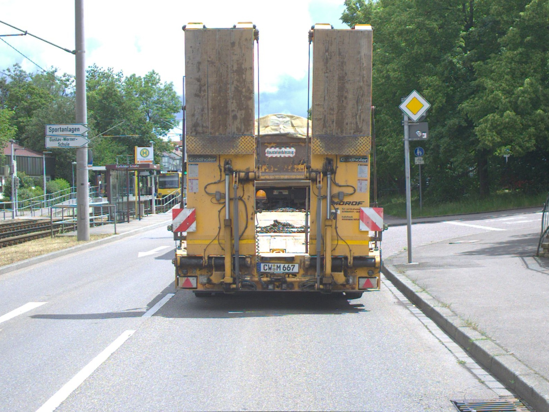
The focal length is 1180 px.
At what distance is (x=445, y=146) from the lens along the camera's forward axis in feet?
155

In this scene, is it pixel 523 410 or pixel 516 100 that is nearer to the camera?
pixel 523 410

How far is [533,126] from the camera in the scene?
42577 millimetres

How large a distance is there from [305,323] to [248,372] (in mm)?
3735

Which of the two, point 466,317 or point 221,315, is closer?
point 466,317

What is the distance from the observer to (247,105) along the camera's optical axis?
1372 cm

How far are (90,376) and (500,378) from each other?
334 centimetres

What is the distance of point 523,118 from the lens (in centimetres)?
4223

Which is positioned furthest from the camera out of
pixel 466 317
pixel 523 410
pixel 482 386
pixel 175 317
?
pixel 175 317

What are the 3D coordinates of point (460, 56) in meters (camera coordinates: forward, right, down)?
(47.54, 7.52, -6.02)

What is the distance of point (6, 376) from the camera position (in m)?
9.68

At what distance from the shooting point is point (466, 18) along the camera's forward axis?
4940cm

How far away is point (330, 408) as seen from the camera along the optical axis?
8.24 metres

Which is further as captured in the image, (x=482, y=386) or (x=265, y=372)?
(x=265, y=372)

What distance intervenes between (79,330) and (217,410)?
4840 mm

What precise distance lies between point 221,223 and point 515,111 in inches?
1200

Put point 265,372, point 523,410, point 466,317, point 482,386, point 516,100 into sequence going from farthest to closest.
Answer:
point 516,100
point 466,317
point 265,372
point 482,386
point 523,410

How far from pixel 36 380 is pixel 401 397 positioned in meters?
2.87

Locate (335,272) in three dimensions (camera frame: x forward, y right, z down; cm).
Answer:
(1392, 72, 79)

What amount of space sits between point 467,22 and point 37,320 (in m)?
38.2

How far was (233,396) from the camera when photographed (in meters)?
8.73

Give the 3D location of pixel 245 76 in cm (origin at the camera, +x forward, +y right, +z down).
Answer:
(1372, -34, -151)

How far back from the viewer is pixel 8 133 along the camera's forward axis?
227ft
